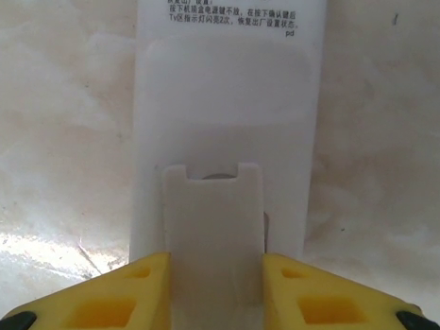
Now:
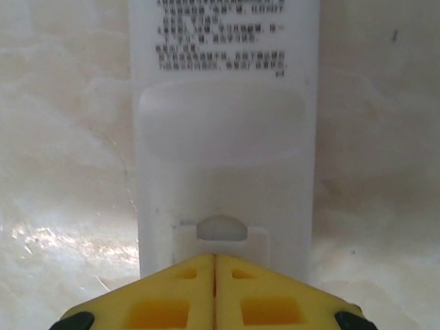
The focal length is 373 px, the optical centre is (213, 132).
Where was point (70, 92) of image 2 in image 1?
[67, 46]
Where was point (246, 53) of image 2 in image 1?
[259, 10]
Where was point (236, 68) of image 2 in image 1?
[247, 24]
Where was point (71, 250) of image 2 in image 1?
[52, 214]
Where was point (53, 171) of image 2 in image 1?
[40, 129]
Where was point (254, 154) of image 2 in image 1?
[259, 113]
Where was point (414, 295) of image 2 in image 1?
[397, 275]
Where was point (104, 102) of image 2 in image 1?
[102, 59]
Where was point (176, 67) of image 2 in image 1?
[187, 19]
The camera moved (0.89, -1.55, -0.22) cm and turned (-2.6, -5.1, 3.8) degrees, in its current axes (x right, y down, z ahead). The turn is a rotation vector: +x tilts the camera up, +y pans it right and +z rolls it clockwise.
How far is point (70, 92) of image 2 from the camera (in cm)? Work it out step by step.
Same point in image 1: (67, 46)
Lens distortion: small
Corrected for the turn = (67, 46) rotated by (2.6, 5.1, -3.8) degrees = (97, 40)
Shift in y = 40 - 92 = -52 px
Pixels from centre = 40 - 132 = -92 px
Depth = (focal length * move down - pixels from centre * move ahead) / shift = (373 * (-1.55) - (-92) * (-0.22)) / (-52) = (-578.15 - 20.24) / (-52) = -598.39 / (-52) = 11.5 cm
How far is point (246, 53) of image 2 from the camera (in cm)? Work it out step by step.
Same point in image 1: (259, 10)
Lens distortion: small
Corrected for the turn = (259, 10) rotated by (2.6, 5.1, -3.8) degrees = (285, -15)
Shift in y = -15 - 53 = -68 px
Pixels from centre = -15 - 132 = -147 px
Depth = (focal length * move down - pixels from centre * move ahead) / shift = (373 * (-1.55) - (-147) * (-0.22)) / (-68) = (-578.15 - 32.34) / (-68) = -610.49 / (-68) = 9.0 cm
